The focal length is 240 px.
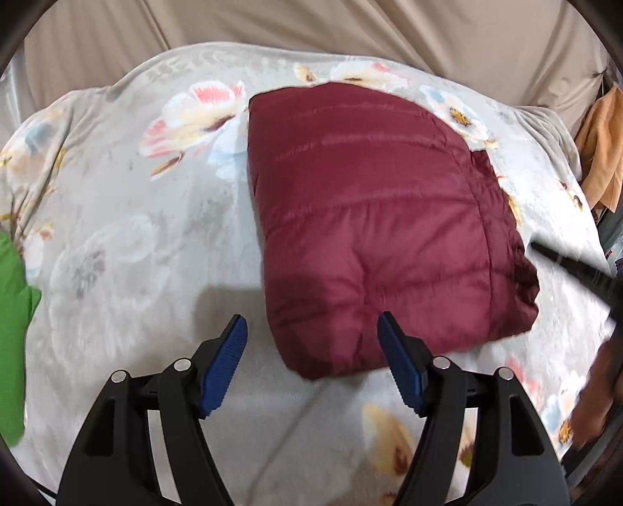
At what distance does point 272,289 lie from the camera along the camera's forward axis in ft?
0.486

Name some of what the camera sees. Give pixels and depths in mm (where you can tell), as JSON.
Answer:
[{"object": "maroon quilted puffer jacket", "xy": [373, 217], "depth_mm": 145}, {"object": "beige curtain", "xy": [311, 27]}, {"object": "orange cloth", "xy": [600, 155]}, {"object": "floral grey blanket", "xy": [129, 241], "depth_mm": 209}, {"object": "green garment", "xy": [12, 311]}]

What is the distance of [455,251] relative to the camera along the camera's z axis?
141 mm

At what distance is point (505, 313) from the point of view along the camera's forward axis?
0.446 feet

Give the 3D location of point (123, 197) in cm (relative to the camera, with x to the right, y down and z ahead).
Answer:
(-24.8, -7.2, 23.7)

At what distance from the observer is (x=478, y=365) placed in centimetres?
17.3

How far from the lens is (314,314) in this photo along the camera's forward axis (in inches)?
5.14

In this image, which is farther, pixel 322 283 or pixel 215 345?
pixel 322 283

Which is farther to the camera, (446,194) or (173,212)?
(173,212)

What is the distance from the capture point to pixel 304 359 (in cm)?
12.9

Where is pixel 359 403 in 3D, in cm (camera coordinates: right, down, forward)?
(3.9, 12.2, 16.0)

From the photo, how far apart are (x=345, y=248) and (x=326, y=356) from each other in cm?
6.3

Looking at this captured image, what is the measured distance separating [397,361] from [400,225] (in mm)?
89

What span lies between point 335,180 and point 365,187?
21 mm

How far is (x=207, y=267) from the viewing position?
0.206 meters

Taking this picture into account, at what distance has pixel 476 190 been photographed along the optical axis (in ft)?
0.535

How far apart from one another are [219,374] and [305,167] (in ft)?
0.467
